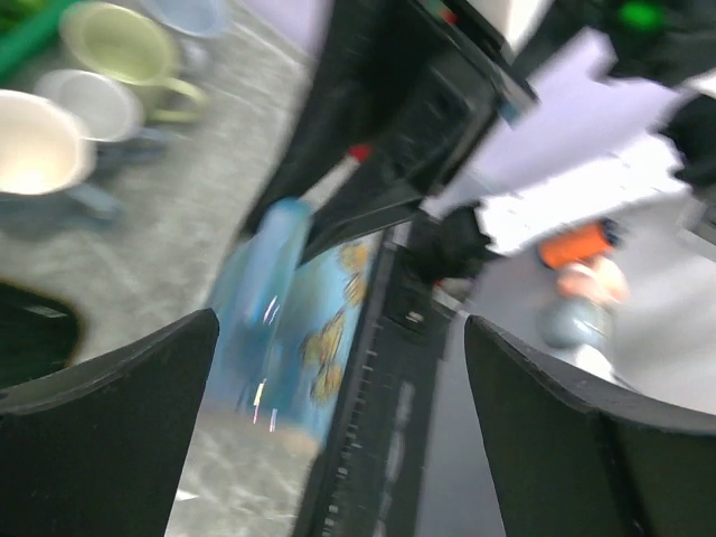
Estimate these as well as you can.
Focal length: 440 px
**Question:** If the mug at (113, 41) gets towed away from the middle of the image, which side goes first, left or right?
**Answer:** left

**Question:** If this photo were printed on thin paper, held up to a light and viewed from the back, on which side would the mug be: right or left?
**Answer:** right

